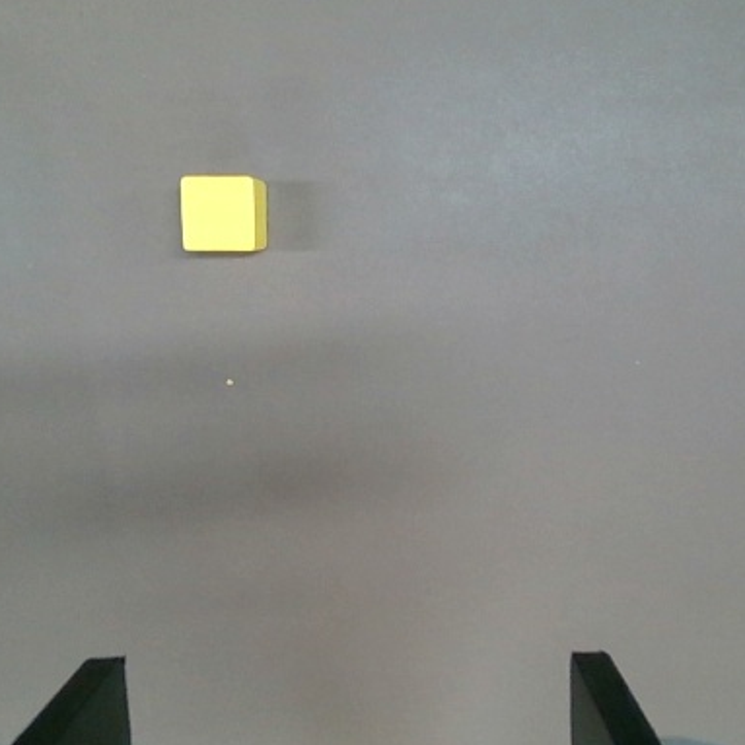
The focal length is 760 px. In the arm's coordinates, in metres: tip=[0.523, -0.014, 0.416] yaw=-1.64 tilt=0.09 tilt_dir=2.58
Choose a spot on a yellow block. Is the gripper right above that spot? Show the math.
Yellow block: at (224, 207)
Spot straight below the gripper: (403, 364)
Gap right in the picture ≈ -0.116 m
Gap up in the picture ≈ 0.117 m
Picture right, in the arm's axes = (cos(yaw), sin(yaw)) = (cos(-1.64), sin(-1.64)) = (-0.069, -0.998)
Picture up, in the arm's axes = (-sin(yaw), cos(yaw)) = (0.998, -0.069)
Move = gap right × picture right + gap up × picture up = -0.116 × (-0.069, -0.998) + 0.117 × (0.998, -0.069) = (0.125, 0.108) m
Target = tip + move = (0.523, -0.014) + (0.125, 0.108) = (0.648, 0.094) m
Length of the move = √(0.125² + 0.108²) = 0.165 m
Lined up (within 0.02 m)? 0.165 ≥ 0.02, so no
